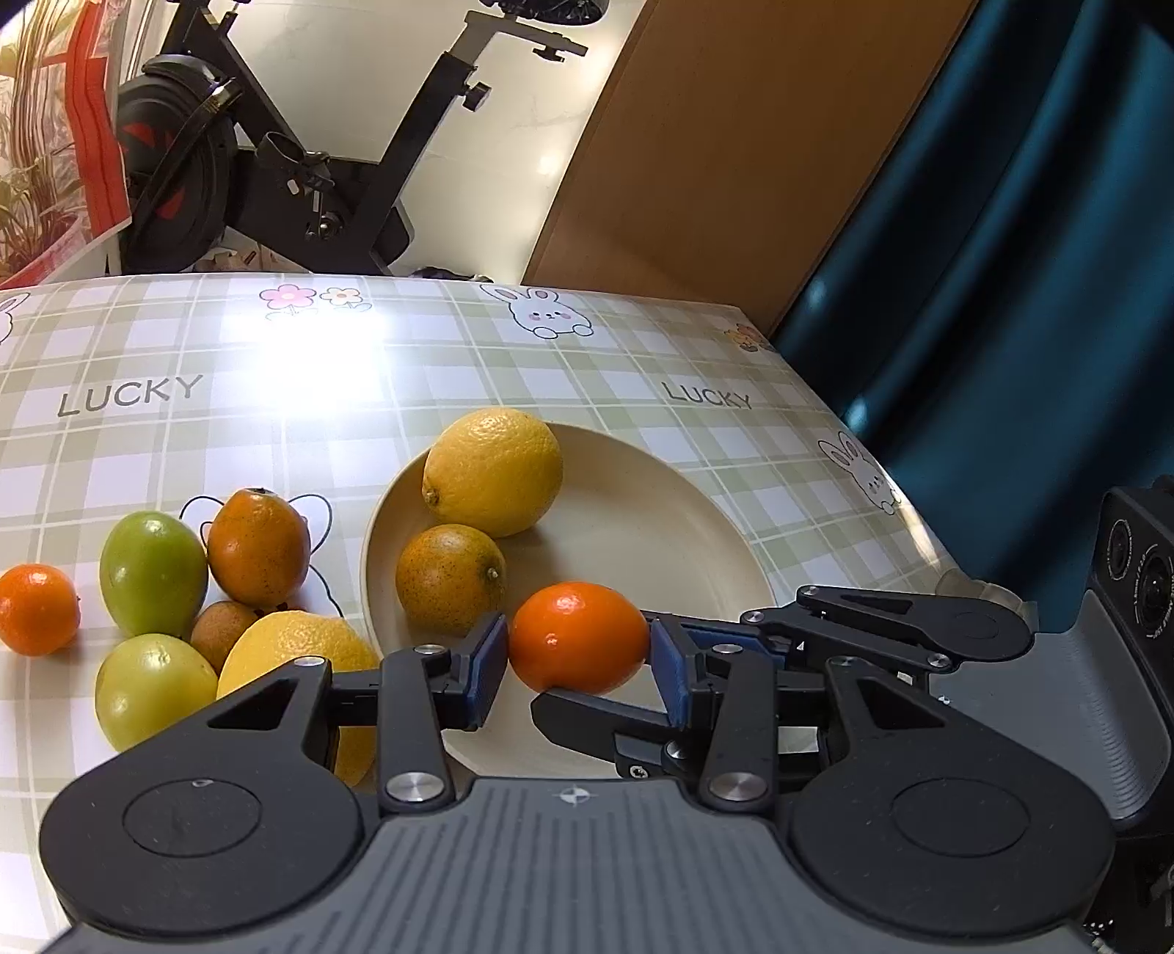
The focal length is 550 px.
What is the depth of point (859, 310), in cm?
55.2
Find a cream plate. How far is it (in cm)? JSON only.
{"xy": [625, 525], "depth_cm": 28.9}
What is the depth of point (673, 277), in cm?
61.0
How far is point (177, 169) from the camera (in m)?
0.696
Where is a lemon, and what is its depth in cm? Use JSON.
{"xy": [495, 465], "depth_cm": 21.7}
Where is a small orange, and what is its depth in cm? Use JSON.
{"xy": [580, 637], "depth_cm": 14.3}
